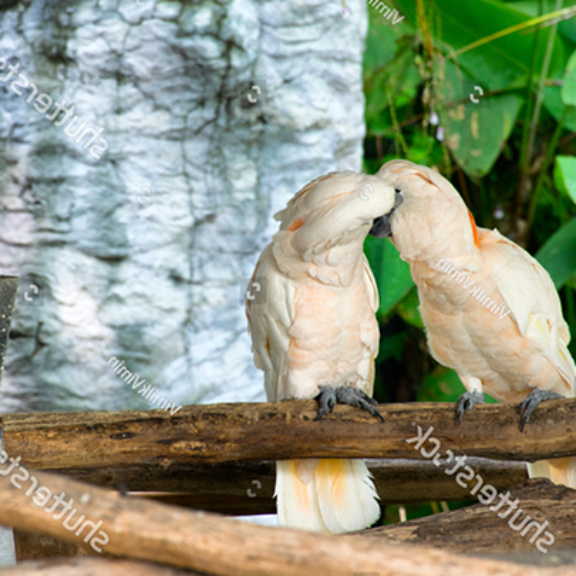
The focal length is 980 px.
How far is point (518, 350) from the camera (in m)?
1.21
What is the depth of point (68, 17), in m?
1.49
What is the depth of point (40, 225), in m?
1.52
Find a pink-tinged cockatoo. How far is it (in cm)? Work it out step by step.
Position in the image: (320, 337)
Edge pixels: (320, 531), (326, 175)
Span in the image = √((326 − 320)² + (531 − 175)²) = 356 px
Real span ≈ 43.0 cm
Depth = focal length × real span / span in the image = 980 × 43.0 / 356 = 118.4 cm
